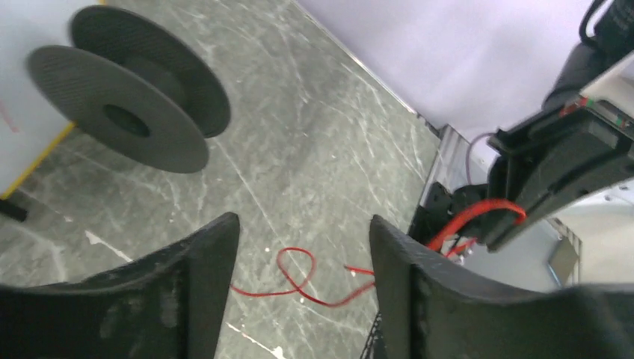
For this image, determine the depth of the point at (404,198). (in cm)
67.7cm

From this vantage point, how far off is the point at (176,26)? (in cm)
55.4cm

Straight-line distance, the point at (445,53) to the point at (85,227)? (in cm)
73.0cm

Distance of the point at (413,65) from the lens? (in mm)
756mm

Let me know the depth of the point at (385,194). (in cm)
65.5cm

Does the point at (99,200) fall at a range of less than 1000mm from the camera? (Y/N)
Y

